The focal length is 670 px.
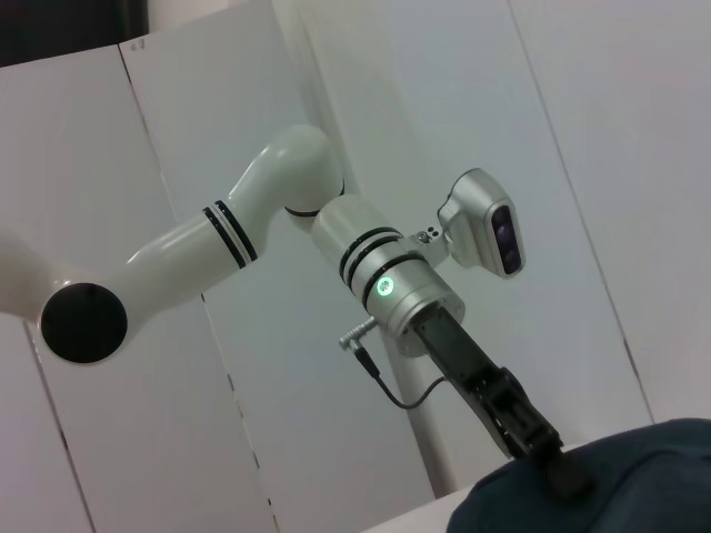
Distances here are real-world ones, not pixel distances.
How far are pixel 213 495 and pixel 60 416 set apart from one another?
1.292 feet

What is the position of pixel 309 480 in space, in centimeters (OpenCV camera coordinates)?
(-13.0, 50.8, 162.4)

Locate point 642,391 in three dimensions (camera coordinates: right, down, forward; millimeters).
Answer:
(335, 147, 813)

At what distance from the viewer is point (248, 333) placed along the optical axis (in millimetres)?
1630

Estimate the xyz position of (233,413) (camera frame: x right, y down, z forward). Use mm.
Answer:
(-311, 348, 1621)

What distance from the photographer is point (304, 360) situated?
64.21 inches

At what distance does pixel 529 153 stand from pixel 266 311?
915mm

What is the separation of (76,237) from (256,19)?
67.3cm

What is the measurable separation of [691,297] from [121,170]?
1327mm

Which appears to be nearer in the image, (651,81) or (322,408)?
(651,81)

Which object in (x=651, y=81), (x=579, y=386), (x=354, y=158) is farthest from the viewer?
(x=354, y=158)

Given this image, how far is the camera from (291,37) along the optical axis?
164.5 cm

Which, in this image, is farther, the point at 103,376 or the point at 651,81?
the point at 103,376

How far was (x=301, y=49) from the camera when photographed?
159.9 centimetres

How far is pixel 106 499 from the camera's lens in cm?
154.7

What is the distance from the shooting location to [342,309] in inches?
64.19

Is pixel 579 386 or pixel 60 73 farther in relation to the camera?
pixel 60 73

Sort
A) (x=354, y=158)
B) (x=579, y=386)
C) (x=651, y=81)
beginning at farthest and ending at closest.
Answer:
(x=354, y=158)
(x=579, y=386)
(x=651, y=81)

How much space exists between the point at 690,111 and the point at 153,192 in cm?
128.4

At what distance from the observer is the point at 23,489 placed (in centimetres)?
149.8

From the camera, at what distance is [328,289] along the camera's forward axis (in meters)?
1.631

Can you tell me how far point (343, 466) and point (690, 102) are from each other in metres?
1.234

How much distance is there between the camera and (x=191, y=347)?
1.618m
